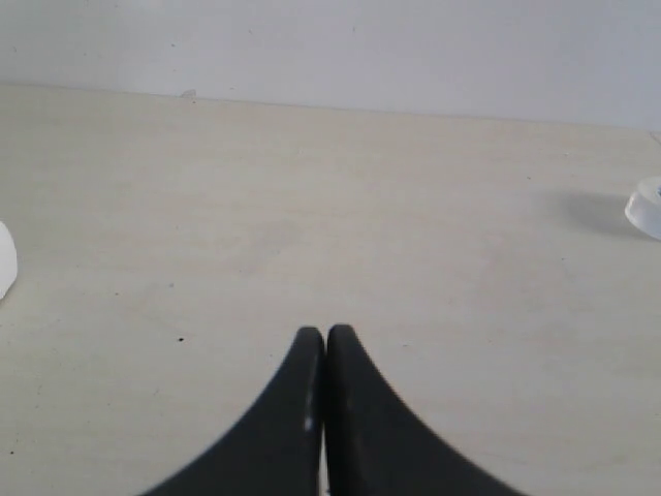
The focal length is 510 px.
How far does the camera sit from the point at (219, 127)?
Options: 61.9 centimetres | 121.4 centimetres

61.9 centimetres

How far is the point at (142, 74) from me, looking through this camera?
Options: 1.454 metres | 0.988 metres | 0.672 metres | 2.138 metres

0.672 metres

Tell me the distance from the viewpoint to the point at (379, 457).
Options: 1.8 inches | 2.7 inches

2.7 inches

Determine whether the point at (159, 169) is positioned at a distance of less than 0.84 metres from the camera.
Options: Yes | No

Yes

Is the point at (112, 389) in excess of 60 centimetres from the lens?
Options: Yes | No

No

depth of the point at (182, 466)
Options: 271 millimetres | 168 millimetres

271 millimetres

